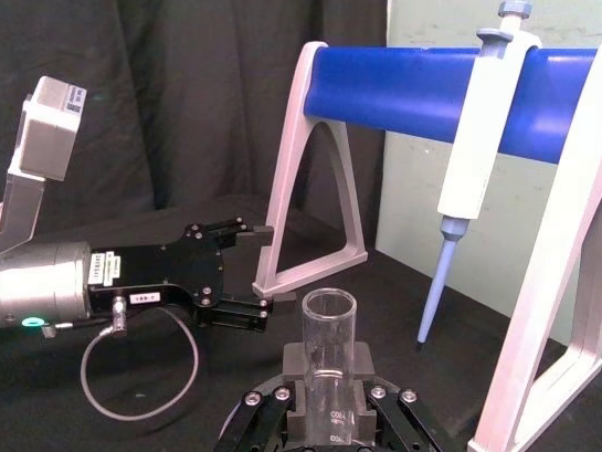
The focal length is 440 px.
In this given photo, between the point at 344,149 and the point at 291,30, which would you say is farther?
the point at 291,30

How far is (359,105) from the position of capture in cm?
39.0

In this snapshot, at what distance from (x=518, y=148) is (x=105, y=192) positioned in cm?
62.2

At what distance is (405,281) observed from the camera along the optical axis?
1.787 feet

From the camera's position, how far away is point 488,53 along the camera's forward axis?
10.34 inches

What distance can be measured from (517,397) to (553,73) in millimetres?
209

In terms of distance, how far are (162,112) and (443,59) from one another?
0.52m

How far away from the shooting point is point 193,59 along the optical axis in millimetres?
704

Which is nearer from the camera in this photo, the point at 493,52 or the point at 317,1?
the point at 493,52

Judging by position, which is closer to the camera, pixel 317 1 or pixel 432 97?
pixel 432 97

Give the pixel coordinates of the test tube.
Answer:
(328, 335)

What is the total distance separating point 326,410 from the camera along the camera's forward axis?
5.54 inches

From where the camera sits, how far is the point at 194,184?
0.79 metres

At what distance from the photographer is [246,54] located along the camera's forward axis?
73.9 cm

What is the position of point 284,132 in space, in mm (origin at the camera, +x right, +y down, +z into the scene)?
(-18, -100, 462)

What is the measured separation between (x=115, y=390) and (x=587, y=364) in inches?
16.02

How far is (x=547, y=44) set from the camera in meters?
0.63

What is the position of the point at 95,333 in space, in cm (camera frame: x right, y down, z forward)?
(-21.2, 11.1, 44.7)
